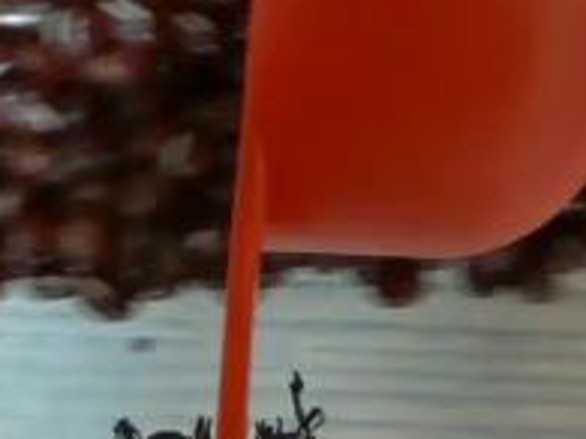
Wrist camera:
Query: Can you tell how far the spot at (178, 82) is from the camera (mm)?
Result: Approx. 115 millimeters
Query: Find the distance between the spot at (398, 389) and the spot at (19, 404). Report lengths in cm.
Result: Approx. 7.2 centimeters
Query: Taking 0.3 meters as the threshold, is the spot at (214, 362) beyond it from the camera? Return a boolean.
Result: False
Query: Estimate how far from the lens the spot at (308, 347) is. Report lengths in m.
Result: Approx. 0.183 meters
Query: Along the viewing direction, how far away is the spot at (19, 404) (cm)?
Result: Approx. 18.9 centimeters
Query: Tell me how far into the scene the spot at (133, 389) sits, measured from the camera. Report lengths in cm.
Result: Approx. 18.7 centimeters
